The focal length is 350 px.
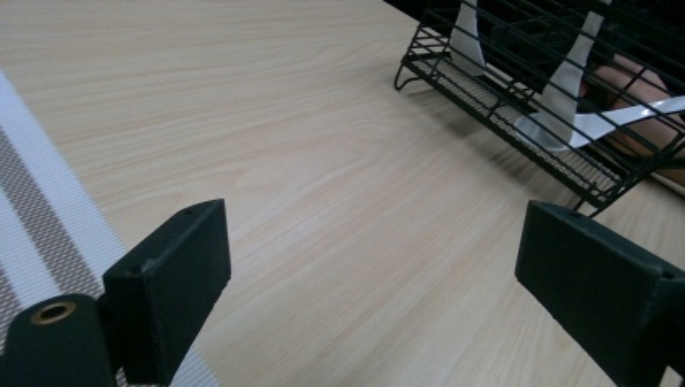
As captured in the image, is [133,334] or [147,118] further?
[147,118]

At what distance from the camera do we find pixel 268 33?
1.148ft

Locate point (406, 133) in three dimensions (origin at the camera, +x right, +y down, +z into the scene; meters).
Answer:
(0.053, -0.051, 0.291)

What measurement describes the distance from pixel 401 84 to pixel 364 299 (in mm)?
232

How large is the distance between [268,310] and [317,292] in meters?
0.024

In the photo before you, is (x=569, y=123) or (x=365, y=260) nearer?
(x=365, y=260)

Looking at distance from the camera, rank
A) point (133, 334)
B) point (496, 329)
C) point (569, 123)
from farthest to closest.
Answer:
point (569, 123) → point (496, 329) → point (133, 334)

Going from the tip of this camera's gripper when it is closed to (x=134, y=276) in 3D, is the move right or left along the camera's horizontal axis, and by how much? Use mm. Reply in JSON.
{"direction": "left", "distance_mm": 45}

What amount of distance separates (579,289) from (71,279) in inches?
6.73

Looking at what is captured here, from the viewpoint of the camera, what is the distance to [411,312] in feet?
0.567

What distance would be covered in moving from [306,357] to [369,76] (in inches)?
10.86

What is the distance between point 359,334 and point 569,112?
0.688 feet

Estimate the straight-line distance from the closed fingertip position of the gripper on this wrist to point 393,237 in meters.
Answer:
0.095

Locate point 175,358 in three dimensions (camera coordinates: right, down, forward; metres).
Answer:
(-0.033, 0.032, 0.068)

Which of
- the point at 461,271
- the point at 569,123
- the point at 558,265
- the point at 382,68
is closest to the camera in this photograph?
the point at 558,265

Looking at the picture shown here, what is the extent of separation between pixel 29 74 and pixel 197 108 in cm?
9.6

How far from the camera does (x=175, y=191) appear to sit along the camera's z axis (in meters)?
0.183

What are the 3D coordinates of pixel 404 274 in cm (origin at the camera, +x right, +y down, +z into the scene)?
(3.3, 4.3, 18.8)

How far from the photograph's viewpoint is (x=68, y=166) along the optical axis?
0.174m

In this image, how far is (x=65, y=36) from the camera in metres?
0.249

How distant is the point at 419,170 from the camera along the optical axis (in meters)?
0.260

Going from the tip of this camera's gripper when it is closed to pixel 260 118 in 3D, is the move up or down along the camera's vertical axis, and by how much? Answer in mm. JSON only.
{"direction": "up", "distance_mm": 61}

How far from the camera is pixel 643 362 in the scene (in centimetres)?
6.4

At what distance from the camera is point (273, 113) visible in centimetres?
25.6

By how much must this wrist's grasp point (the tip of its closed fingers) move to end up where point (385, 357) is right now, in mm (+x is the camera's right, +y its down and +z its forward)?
(9, 64, 40)

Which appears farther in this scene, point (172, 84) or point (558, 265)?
point (172, 84)

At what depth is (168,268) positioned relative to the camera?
6.6cm
